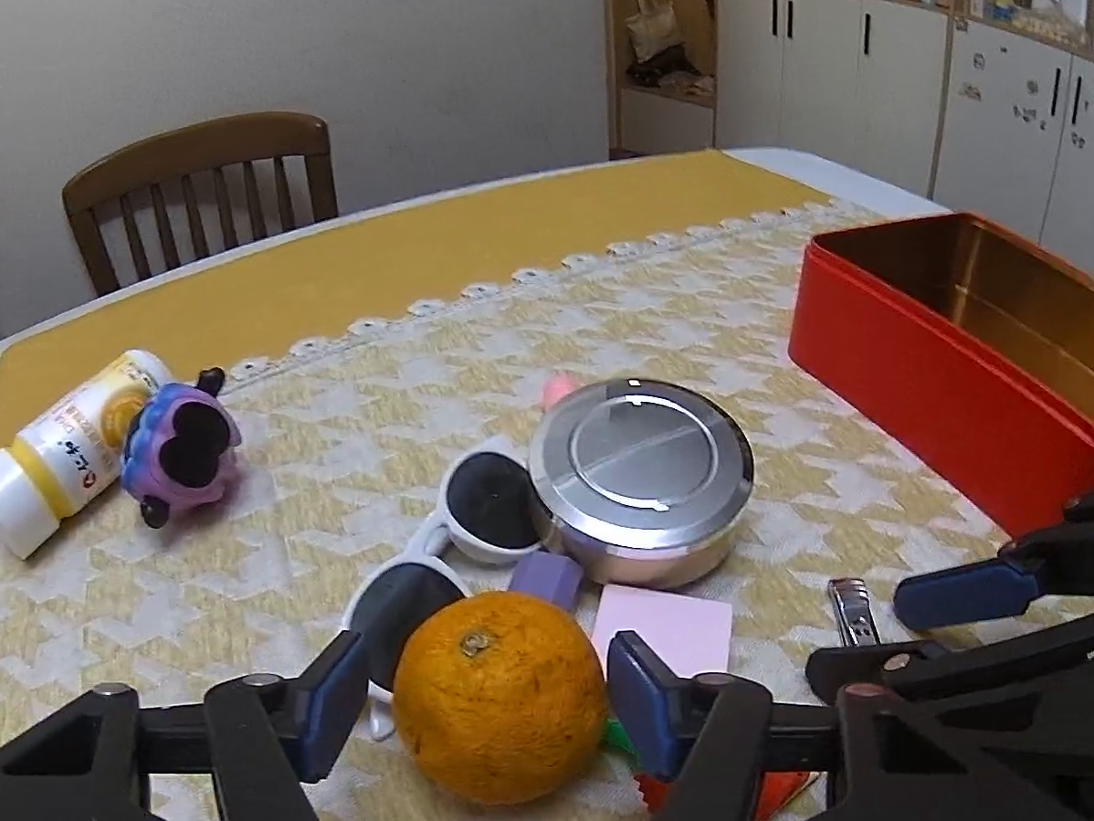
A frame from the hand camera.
<question>distance the round silver case at (639, 469) and the purple toy at (183, 440)
[a] 11.3 inches [b] 6.5 inches</question>
<answer>b</answer>
<question>Across, is the round silver case at (639, 469) bigger than 6.4 inches?
[a] Yes [b] No</question>
<answer>b</answer>
<question>Which of the orange at (497, 683) and the purple toy at (183, 440) is the camera farther from?
[a] the orange [b] the purple toy</question>
<answer>b</answer>
